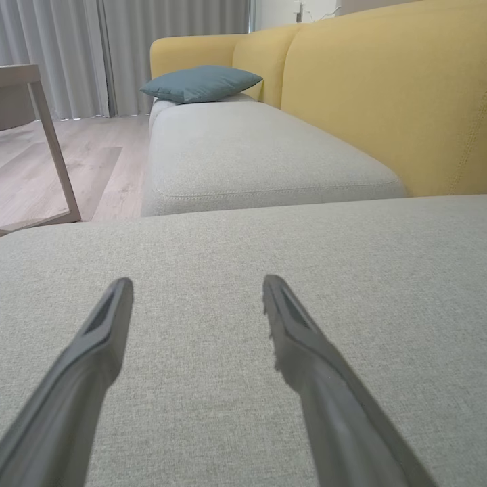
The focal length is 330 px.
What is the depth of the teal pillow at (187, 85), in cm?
175.3
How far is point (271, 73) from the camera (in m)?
1.607
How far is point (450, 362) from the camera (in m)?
0.233
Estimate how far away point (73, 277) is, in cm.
35.1
